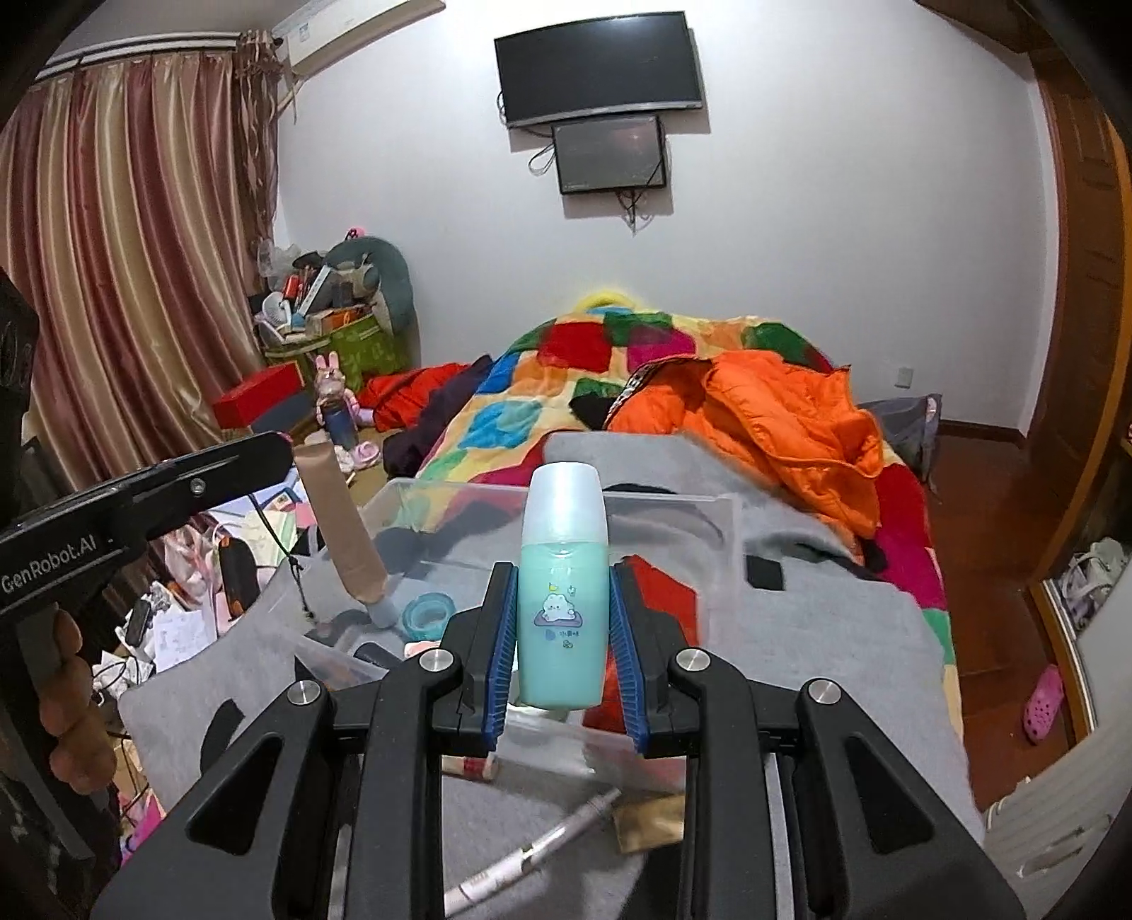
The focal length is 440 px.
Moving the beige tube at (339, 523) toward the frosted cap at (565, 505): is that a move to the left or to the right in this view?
right
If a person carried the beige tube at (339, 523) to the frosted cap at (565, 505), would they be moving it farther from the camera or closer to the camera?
closer
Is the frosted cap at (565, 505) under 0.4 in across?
No
